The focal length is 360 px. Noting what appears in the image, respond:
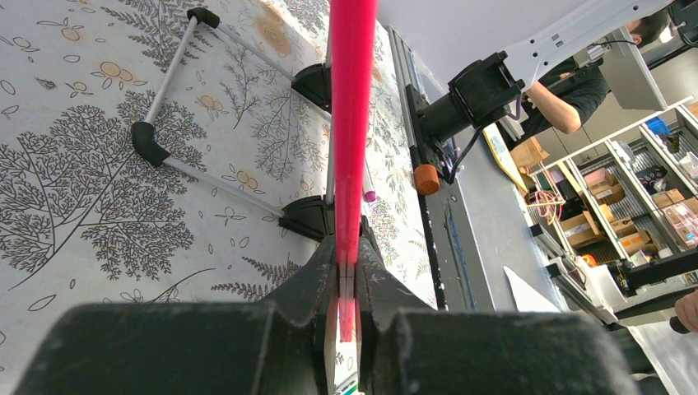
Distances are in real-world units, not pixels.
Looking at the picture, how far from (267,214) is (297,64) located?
0.202m

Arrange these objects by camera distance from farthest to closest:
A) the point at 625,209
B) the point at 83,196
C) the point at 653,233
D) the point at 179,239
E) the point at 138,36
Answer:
the point at 625,209
the point at 653,233
the point at 138,36
the point at 179,239
the point at 83,196

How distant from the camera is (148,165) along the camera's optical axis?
19.1 centimetres

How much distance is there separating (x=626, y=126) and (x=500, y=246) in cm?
419.7

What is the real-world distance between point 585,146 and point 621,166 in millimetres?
419

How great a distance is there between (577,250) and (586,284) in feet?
10.748

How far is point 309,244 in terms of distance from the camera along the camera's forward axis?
25.8 cm

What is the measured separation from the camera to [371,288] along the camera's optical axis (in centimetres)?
9.1

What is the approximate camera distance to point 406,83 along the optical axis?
2.117 feet

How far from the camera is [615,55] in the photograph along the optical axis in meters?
0.982

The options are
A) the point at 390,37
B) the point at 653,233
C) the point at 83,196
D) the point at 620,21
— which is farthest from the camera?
the point at 653,233

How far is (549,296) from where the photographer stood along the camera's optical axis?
70.5cm

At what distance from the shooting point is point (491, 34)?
0.793 metres

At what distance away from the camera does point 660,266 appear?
2.898ft

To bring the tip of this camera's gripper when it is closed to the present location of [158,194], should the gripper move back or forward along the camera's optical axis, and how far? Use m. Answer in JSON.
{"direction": "forward", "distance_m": 0.038}

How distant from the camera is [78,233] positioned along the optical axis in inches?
5.97

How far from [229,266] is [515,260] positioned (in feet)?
1.911

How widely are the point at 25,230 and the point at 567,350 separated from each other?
7.20 inches

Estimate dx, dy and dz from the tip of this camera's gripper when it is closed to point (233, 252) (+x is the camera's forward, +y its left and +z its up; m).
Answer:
(0.057, 0.066, -0.011)

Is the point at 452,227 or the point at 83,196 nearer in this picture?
the point at 83,196

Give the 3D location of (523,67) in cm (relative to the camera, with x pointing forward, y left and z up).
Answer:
(47.6, -23.5, 18.2)

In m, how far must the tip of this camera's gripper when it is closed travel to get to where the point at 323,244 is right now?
0.019

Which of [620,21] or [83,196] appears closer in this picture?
[83,196]

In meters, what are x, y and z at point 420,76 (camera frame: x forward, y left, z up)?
(0.755, -0.148, 0.268)

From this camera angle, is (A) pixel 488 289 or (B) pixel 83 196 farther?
(A) pixel 488 289

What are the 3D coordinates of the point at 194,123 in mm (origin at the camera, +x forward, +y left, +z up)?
(229, 102, 51)

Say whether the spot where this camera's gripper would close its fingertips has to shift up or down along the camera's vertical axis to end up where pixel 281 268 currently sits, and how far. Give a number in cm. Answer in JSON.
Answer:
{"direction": "down", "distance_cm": 2.5}
